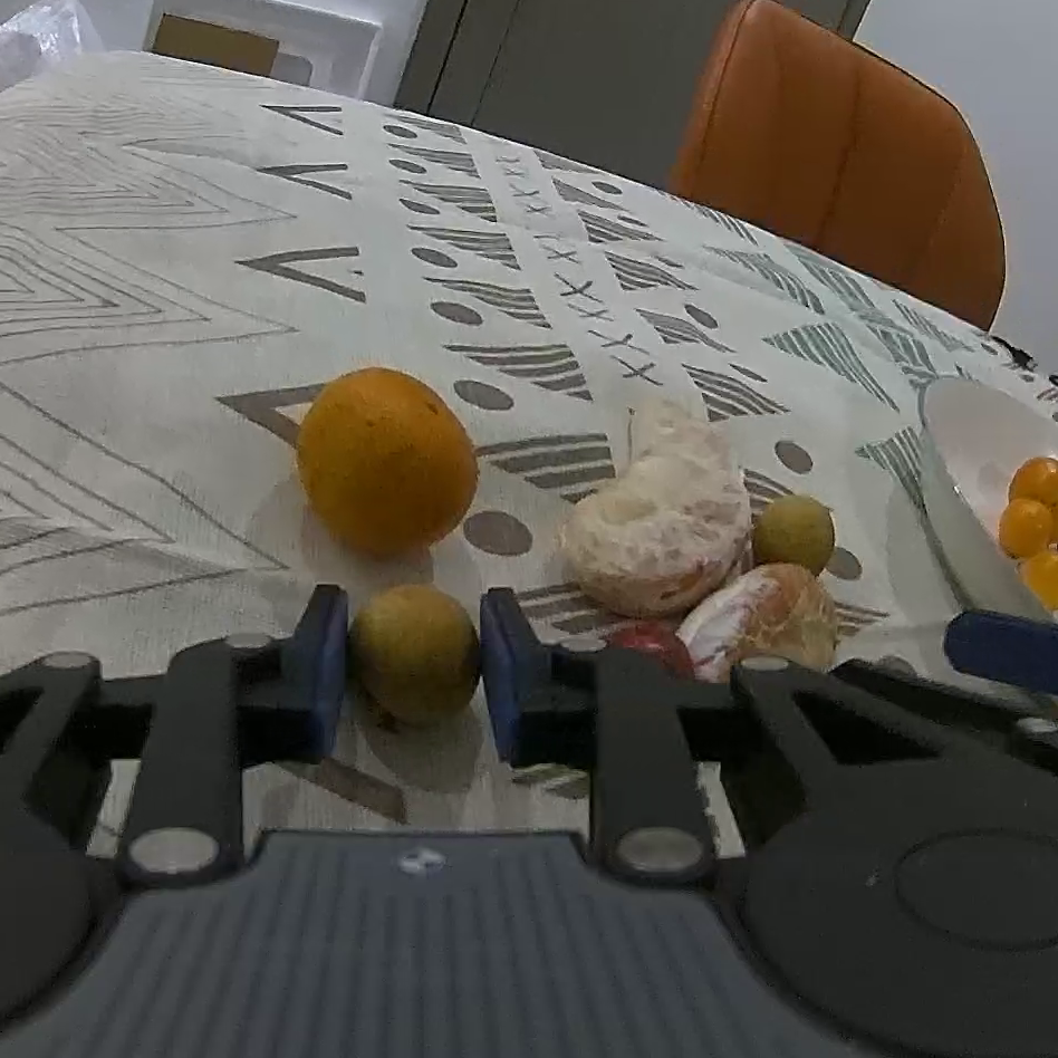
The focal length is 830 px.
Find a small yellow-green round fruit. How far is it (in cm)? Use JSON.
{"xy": [416, 654], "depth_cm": 13.2}
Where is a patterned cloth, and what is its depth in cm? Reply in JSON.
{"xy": [1, 413], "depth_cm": 18.2}
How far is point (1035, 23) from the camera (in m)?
1.005
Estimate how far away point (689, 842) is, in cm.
6.0
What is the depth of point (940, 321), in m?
0.520
